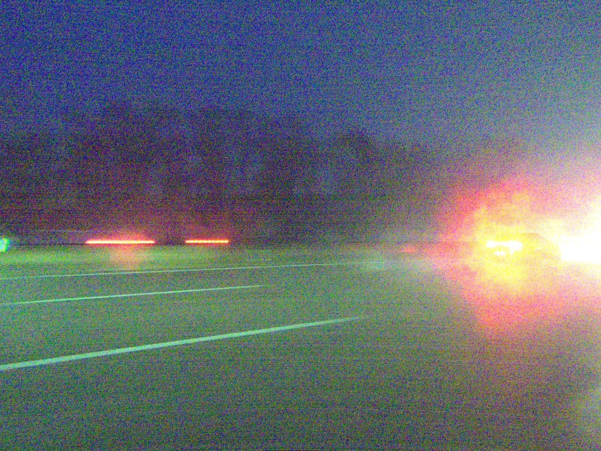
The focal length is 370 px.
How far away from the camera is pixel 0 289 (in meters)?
7.67

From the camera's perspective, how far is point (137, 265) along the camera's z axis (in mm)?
12272

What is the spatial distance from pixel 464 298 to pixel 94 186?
62830 millimetres

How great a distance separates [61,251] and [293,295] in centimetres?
801

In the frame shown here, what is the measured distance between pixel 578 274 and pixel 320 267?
28.5 ft

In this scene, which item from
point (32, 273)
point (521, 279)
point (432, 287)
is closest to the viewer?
point (432, 287)

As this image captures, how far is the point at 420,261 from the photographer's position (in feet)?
52.8

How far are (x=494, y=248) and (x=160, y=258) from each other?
45.7 feet

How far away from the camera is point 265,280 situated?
975cm

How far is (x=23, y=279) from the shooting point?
8.70 m

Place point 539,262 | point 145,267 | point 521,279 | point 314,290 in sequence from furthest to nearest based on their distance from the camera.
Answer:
point 539,262 → point 145,267 → point 521,279 → point 314,290

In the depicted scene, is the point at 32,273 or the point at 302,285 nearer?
the point at 302,285

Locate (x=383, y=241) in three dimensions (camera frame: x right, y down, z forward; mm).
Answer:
(4107, 775, 18369)

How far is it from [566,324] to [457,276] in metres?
5.64

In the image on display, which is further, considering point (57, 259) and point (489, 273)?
point (489, 273)

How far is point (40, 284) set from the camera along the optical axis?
839cm

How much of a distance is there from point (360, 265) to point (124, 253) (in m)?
8.38

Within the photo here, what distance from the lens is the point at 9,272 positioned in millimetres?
10427

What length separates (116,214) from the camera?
120 feet

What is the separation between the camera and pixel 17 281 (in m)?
8.68

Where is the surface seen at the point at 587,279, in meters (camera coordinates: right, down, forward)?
(8.71, 1.56, 11.23)

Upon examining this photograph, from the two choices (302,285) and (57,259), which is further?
(57,259)

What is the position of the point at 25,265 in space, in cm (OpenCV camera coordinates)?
(-808, 111, 1084)
